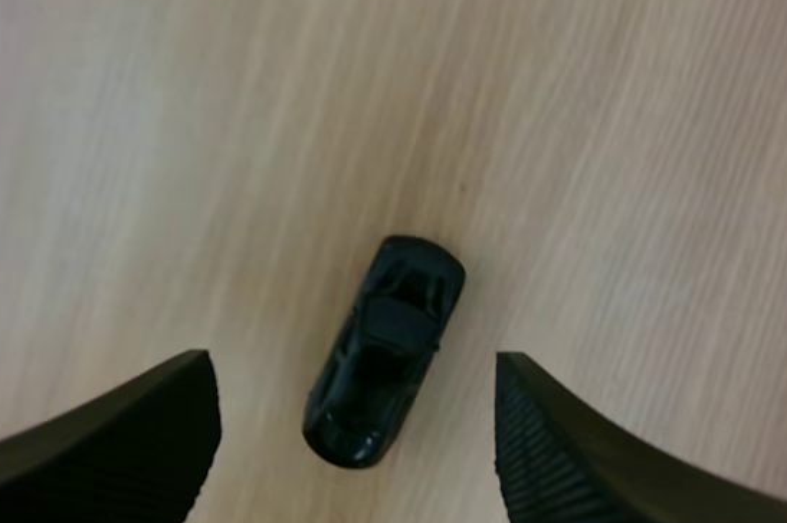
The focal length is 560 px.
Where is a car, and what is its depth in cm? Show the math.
Position in the image: (383, 352)
Edges: (330, 463), (434, 243)
Span in pixels = √((434 - 330)² + (463 - 243)²) = 243 px
Physical span ≈ 7.2 cm
Distance = focal length × physical span / span in pixels = 560 × 7.2 / 243 = 16.6 cm
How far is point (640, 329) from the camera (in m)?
0.178
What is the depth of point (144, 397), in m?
0.093
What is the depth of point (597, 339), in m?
0.178
